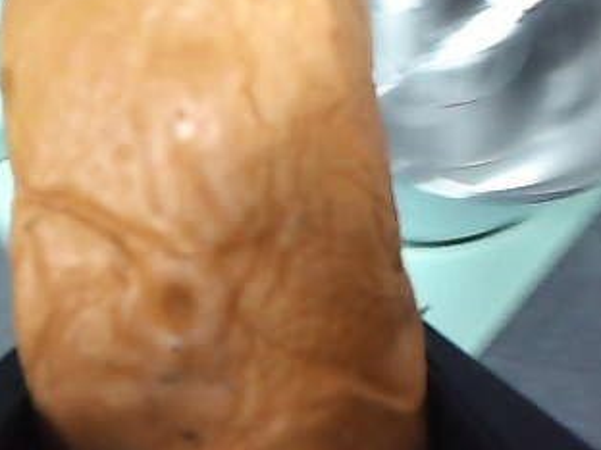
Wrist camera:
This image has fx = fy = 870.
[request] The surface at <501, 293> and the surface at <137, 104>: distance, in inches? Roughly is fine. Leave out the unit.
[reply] 11
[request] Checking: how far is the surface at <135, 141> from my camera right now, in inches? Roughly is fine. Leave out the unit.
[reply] 4
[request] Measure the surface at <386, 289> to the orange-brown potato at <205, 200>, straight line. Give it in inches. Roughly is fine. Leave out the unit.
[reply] 1
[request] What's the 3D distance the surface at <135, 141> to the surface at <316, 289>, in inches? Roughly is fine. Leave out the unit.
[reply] 1
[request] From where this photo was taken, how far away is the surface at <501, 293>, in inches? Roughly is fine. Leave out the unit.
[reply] 14
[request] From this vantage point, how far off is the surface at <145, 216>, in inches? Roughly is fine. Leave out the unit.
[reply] 4
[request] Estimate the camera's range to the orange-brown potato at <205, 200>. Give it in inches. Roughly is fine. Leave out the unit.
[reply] 4
